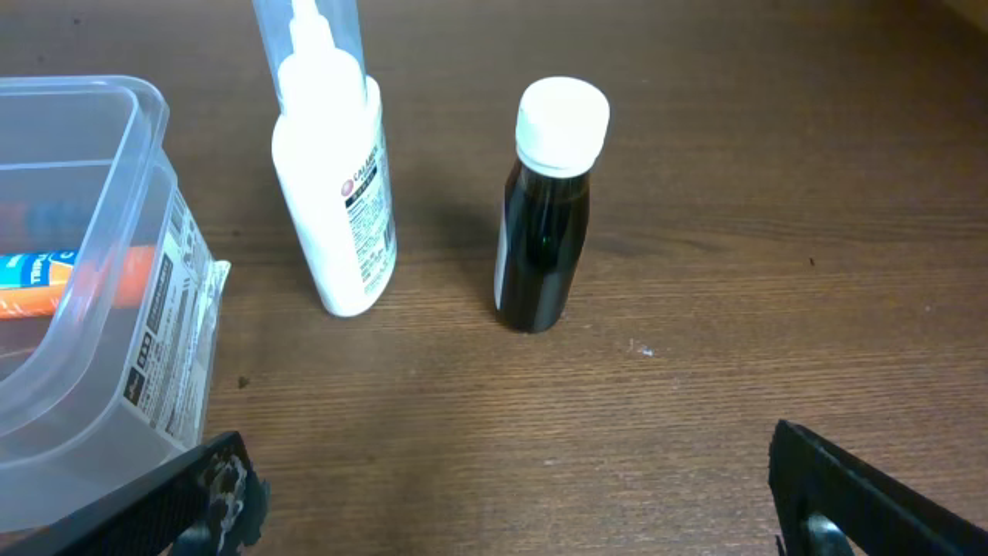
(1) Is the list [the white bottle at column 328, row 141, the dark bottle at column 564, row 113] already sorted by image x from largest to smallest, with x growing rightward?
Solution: No.
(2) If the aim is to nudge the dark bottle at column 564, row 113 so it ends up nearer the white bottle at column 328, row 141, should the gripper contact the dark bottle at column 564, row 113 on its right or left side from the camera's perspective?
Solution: Right.
